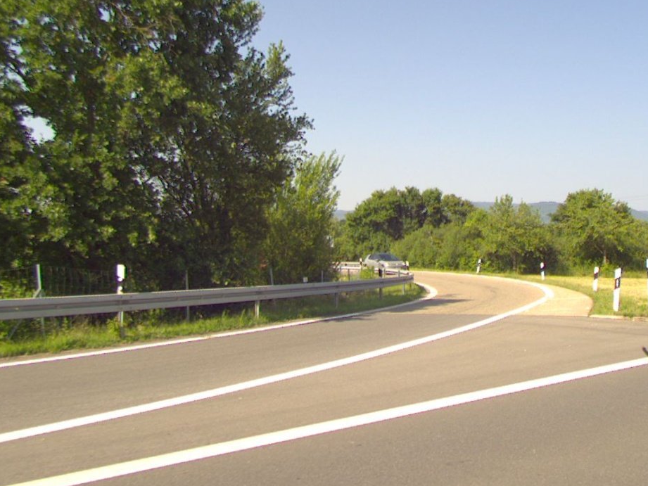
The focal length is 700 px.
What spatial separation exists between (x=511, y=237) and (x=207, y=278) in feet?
151

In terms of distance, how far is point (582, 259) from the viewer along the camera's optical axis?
60.7 metres

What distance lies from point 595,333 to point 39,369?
881 cm

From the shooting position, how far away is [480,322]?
1402cm

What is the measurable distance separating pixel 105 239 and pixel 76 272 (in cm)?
99

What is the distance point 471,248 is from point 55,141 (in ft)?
175

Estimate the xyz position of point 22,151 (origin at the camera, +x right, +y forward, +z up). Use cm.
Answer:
(-629, 1511, 185)

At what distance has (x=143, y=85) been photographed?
13292 mm

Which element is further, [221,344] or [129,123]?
[129,123]

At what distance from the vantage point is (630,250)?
61584 mm

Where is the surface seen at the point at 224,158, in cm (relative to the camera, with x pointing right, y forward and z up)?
(-225, 1623, 187)

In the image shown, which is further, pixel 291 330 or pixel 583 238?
pixel 583 238

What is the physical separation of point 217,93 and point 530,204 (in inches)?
1749

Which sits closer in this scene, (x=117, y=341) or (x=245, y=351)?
(x=245, y=351)

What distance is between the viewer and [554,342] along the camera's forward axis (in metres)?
10.7

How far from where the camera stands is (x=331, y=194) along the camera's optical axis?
2728cm

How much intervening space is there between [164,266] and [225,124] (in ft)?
11.4

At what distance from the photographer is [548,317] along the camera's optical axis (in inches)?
579

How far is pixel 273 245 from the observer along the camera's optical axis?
1006 inches

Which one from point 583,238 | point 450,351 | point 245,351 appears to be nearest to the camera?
point 450,351

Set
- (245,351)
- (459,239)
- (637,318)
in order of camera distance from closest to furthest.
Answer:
1. (245,351)
2. (637,318)
3. (459,239)

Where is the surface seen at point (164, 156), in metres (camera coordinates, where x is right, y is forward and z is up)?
(-3.81, 17.08, 2.01)

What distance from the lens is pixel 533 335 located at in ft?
38.3
